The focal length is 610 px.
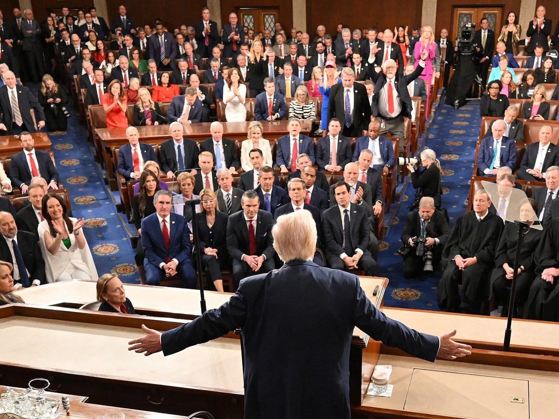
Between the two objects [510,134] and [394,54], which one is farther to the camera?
[394,54]

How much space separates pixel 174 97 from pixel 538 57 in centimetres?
607

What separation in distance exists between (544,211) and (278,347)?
3916mm

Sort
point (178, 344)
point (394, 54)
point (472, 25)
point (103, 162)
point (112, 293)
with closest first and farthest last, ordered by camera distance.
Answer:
point (178, 344), point (112, 293), point (103, 162), point (394, 54), point (472, 25)

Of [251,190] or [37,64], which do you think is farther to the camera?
[37,64]

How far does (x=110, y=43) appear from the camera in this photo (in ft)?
39.2

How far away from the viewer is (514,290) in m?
2.74

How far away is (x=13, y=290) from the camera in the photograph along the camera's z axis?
3785mm

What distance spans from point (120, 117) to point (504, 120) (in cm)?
471

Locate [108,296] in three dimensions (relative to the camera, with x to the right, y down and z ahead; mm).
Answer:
(-941, 477, 3394)

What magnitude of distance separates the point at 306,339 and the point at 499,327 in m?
1.36

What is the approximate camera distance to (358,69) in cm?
960

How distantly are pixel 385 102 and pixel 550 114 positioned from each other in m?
2.12

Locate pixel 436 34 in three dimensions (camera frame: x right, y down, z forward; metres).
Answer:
(3.48, -3.89, 13.57)

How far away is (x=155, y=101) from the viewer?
8767 mm

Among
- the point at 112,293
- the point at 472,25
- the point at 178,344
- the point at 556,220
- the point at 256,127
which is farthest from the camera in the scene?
the point at 472,25

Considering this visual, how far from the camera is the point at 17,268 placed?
4.92 m

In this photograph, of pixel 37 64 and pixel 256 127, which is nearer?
pixel 256 127

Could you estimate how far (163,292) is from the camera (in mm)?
3787

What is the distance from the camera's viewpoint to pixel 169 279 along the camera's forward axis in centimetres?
499

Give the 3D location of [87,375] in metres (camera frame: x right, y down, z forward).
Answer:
(-0.85, 0.73, 2.72)

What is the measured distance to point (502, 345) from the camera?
113 inches

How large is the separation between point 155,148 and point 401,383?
491 cm
